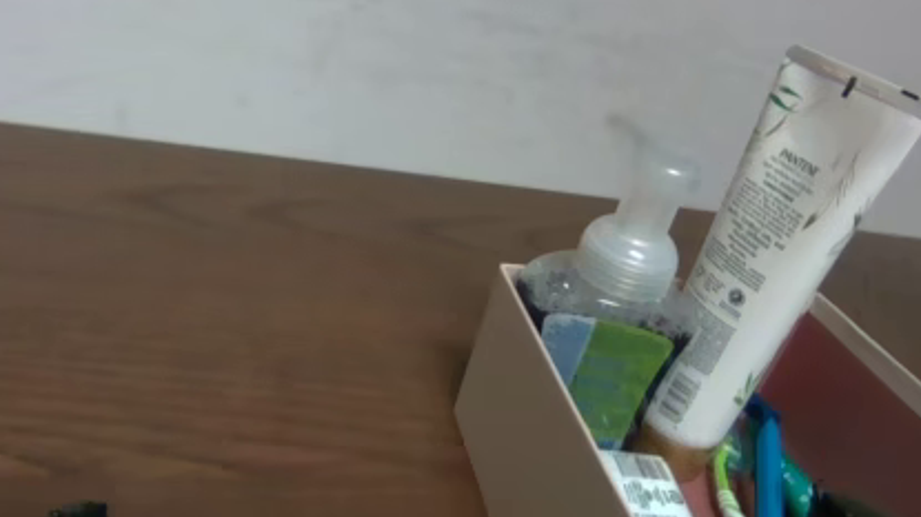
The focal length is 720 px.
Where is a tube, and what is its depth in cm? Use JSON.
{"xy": [842, 123], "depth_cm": 28.5}
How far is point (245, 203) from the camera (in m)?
0.523
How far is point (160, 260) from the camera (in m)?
0.438
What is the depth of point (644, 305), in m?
0.303
